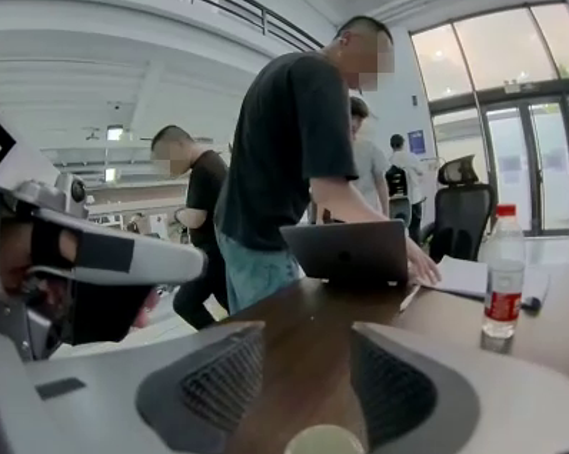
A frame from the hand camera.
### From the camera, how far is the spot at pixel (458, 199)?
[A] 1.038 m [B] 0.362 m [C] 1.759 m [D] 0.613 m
[A]

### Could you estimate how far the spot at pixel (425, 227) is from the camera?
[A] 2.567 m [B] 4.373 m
[A]

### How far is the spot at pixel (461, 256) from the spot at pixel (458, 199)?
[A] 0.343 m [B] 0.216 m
[A]

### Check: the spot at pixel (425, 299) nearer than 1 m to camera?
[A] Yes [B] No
[A]

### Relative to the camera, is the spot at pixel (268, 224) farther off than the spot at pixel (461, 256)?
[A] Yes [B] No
[B]

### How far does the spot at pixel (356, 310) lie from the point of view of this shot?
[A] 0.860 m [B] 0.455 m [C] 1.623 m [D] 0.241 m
[B]

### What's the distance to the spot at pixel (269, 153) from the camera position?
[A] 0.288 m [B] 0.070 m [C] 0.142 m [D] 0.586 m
[D]

